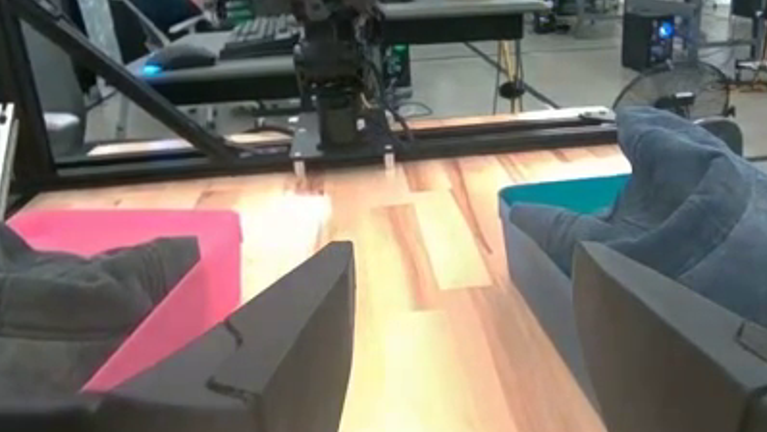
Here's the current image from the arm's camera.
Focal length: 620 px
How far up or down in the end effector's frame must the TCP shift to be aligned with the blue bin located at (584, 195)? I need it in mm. down 141
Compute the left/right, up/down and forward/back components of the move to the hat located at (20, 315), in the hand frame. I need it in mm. left 208, down 126, forward 168
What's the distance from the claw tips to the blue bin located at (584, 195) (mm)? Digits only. 399
